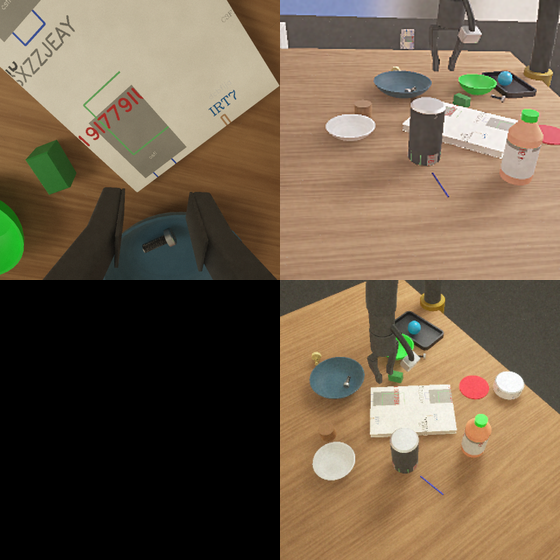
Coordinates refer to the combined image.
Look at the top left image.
the bowl located at x=159, y=258 less than 35 centimeters from the end effector fingertips -> Yep.
